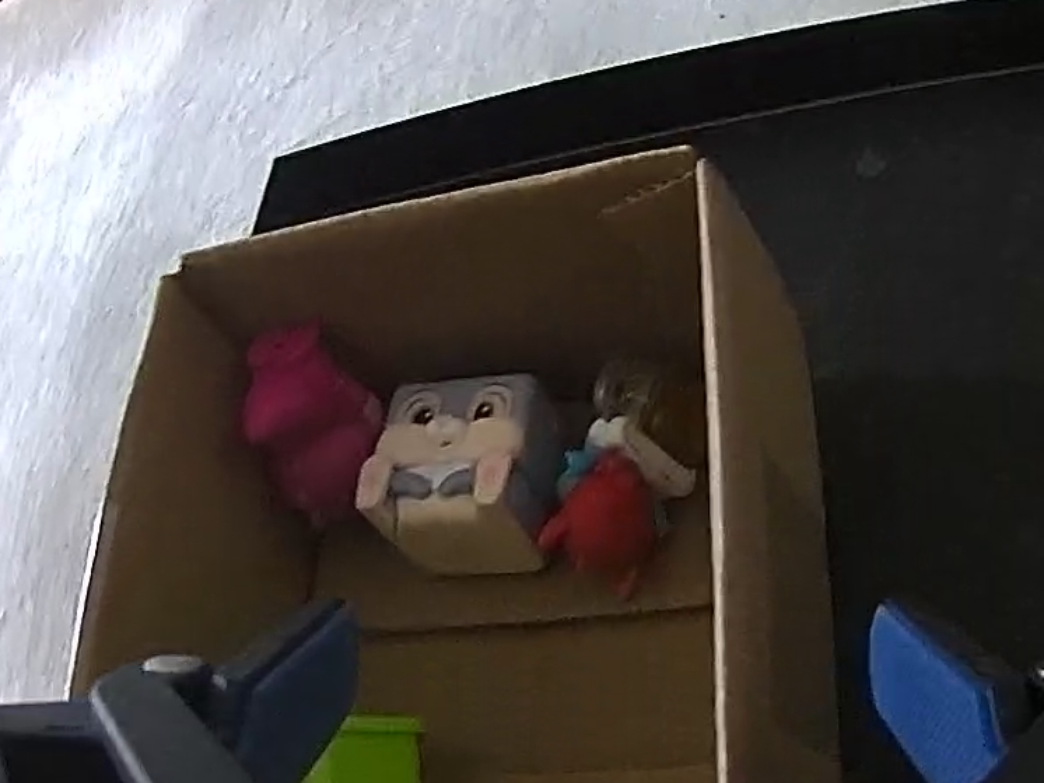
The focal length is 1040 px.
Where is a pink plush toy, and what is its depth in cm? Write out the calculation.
Location: (315, 425)
Opposite edges: (265, 458), (357, 382)
Size in pixels = √((357 - 265)² + (458 - 382)²) = 119 px
Physical size ≈ 3.2 cm
Distance = focal length · physical size / size in pixels = 1040 · 3.2 / 119 = 28.0 cm
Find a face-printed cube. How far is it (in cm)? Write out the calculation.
Location: (462, 469)
Opposite edges: (361, 473), (557, 473)
Size in pixels = 557 - 361 = 196 px
Physical size ≈ 5.0 cm
Distance = focal length · physical size / size in pixels = 1040 · 5.0 / 196 = 26.5 cm
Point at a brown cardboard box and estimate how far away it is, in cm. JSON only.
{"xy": [602, 748], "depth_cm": 24.5}
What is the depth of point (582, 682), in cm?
25.5
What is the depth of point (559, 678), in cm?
25.7
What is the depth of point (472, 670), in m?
0.265
